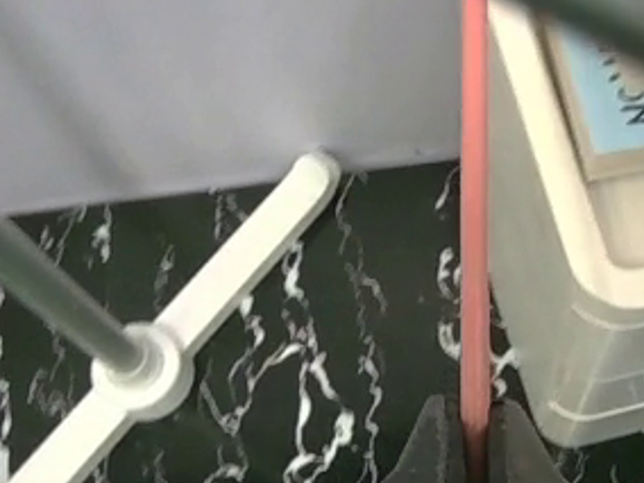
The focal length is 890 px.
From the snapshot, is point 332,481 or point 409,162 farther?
point 409,162

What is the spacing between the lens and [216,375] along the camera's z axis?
1.968ft

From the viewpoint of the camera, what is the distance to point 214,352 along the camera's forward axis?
60.7 cm

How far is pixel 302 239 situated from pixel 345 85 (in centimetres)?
12.0

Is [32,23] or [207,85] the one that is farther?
[207,85]

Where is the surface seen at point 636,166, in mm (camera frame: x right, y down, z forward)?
(117, -28, 319)

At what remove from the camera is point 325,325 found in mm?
602

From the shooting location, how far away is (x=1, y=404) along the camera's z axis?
2.025 ft

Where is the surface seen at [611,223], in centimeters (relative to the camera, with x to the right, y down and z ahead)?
(11.1, -0.7, 33.1)

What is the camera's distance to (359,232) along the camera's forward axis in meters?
0.626

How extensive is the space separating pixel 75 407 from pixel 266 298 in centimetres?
13.7

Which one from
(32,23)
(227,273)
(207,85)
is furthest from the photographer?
(227,273)

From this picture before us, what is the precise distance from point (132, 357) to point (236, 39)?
19.5cm

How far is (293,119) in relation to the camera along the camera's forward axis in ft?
1.948

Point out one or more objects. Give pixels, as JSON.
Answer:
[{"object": "hanger", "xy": [475, 178]}]

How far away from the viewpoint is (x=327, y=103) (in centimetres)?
57.9

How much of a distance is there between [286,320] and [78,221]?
0.170m

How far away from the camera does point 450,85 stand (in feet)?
1.864
